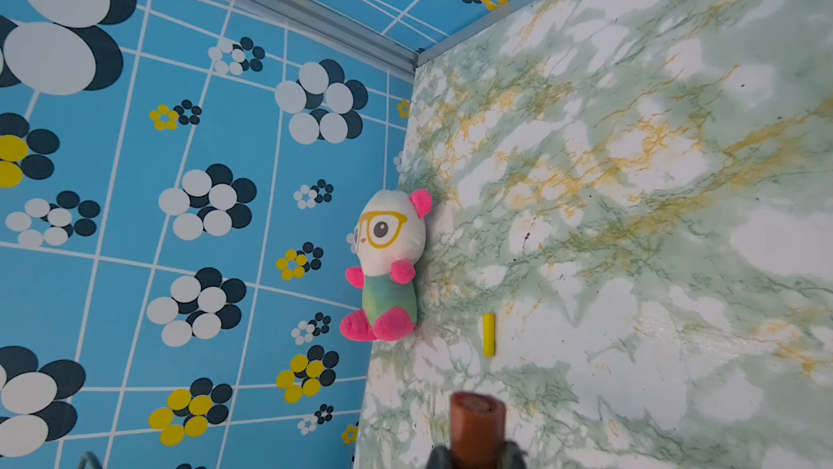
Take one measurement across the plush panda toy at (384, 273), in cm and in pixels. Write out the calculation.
Real size ≈ 18.5 cm
Edge pixels: (376, 339), (395, 190)
Size in pixels = sqrt((395 - 376)^2 + (339 - 190)^2) = 150 px
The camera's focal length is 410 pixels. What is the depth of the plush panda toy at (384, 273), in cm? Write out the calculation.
Depth = focal length * real size / size in pixels = 410 * 18.5 / 150 = 50.6 cm
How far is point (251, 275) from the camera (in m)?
0.625
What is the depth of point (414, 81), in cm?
67.6
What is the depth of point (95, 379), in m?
0.525
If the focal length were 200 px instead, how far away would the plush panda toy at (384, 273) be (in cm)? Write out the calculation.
Depth = focal length * real size / size in pixels = 200 * 18.5 / 150 = 24.7 cm
